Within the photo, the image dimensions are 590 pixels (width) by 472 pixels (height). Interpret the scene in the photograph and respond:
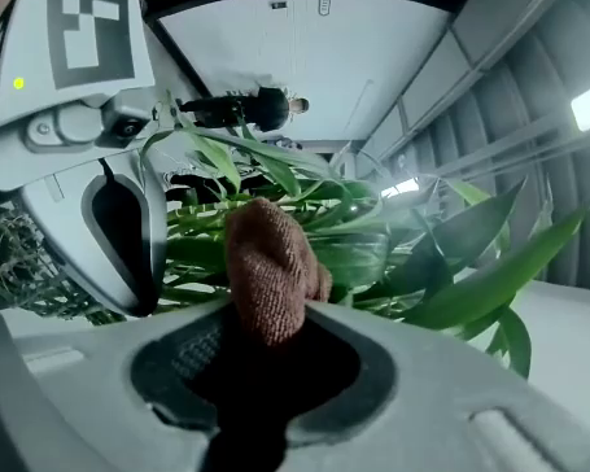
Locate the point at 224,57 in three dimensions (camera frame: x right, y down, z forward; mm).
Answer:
(-837, -2217, 1719)

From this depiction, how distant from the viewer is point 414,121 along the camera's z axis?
82.79 inches

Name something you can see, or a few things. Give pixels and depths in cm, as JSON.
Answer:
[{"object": "bunched brown terry cloth", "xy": [270, 262], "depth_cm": 8.9}]

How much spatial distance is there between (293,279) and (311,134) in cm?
454.3

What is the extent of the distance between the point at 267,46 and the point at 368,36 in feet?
4.001

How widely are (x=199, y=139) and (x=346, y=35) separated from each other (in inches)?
100.69

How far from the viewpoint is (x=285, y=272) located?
8.7 centimetres

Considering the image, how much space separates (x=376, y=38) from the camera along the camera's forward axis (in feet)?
4.956

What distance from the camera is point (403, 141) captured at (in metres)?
2.568

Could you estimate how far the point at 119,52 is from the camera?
0.047 metres

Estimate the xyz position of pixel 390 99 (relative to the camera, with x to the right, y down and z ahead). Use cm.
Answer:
(172.1, -223.1, 269.8)

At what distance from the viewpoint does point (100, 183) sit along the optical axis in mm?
78

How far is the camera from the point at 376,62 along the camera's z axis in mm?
1914

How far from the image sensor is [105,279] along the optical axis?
8.0cm

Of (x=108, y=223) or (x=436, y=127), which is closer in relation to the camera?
(x=108, y=223)

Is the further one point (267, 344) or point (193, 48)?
point (193, 48)

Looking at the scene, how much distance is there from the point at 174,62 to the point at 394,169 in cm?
379.1

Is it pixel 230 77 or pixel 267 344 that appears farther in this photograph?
pixel 230 77
